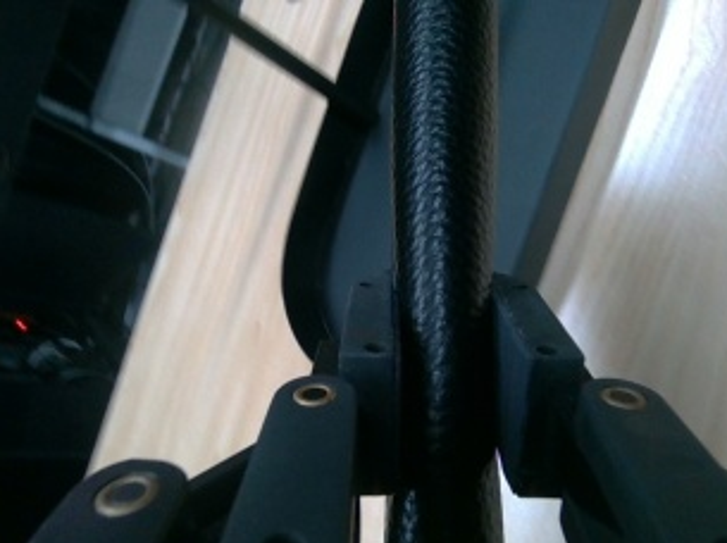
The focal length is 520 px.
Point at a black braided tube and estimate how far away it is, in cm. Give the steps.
Pixel: (444, 144)
Endpoints: (394, 285), (487, 285)
Size in pixels = 487 - 394 = 93 px
Actual size ≈ 1.7 cm
Depth = focal length × actual size / size in pixels = 520 × 1.7 / 93 = 9.5 cm
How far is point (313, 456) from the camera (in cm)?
6.0
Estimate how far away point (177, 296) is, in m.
0.44
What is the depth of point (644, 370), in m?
0.21
